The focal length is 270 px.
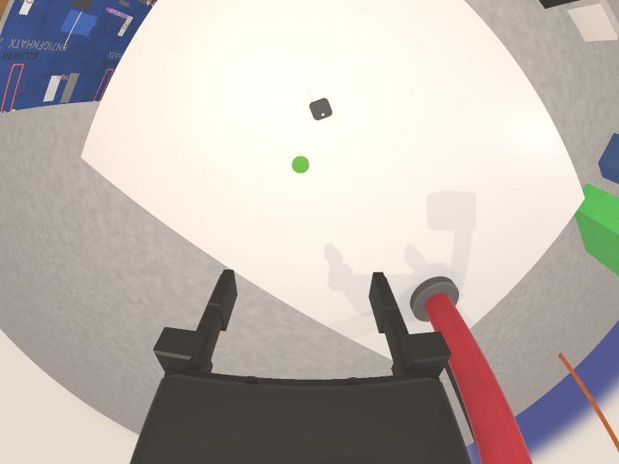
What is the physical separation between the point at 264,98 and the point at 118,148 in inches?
9.39

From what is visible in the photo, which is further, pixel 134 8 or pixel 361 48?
pixel 134 8

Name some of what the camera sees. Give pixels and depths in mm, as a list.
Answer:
- coin [300, 164]: 343 mm
- key [319, 106]: 310 mm

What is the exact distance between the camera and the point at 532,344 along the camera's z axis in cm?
169.6

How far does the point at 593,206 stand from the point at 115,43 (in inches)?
89.98

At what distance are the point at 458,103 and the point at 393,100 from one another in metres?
0.098

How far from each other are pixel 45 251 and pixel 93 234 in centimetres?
66.6

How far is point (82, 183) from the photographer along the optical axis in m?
1.106

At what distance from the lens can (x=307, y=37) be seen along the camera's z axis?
10.82 inches

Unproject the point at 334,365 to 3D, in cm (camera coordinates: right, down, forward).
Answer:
(16.8, 88.3, 163.5)

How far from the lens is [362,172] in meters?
0.349

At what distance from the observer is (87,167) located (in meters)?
1.072

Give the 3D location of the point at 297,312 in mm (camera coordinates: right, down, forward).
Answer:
(-68, 438, 1430)

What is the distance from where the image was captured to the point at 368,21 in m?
0.263

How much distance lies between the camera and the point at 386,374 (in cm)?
169.6

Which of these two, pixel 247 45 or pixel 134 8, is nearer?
pixel 247 45

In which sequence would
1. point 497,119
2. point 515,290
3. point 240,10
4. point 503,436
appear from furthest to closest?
point 515,290 > point 497,119 > point 240,10 > point 503,436

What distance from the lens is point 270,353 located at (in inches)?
62.30
